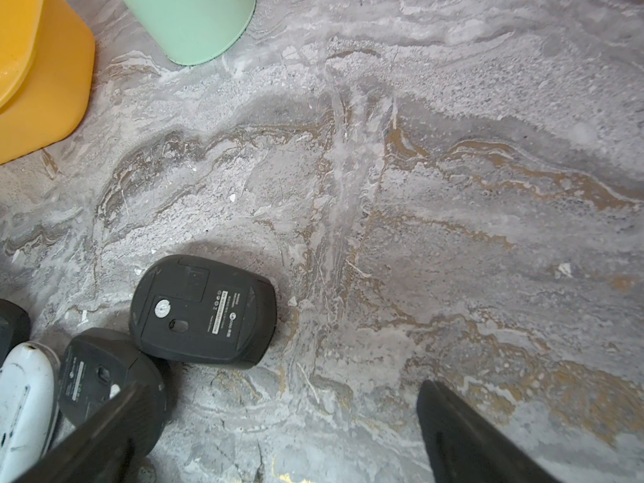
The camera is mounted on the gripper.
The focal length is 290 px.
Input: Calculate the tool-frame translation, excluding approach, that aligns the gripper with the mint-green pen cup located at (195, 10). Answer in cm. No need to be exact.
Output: Go 8 cm to the left and 13 cm up.
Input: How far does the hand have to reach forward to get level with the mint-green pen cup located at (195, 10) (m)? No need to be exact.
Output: Close to 0.22 m.
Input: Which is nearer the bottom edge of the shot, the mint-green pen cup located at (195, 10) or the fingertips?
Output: The fingertips are closer to the bottom edge than the mint-green pen cup located at (195, 10).
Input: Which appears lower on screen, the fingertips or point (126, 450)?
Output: In the picture, point (126, 450) appears lower than the fingertips.
